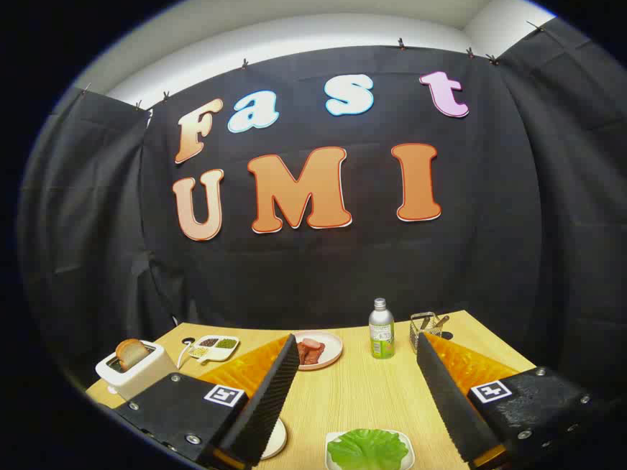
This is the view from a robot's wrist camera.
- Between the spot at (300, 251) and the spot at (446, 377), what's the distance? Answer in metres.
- 0.780 m
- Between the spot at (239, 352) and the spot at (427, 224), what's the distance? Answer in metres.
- 0.782 m
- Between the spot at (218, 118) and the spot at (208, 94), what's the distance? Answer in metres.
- 0.241 m
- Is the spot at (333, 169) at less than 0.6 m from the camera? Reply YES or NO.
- NO
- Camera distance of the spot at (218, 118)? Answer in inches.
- 34.6 in
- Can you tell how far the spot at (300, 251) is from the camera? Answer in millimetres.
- 848 mm
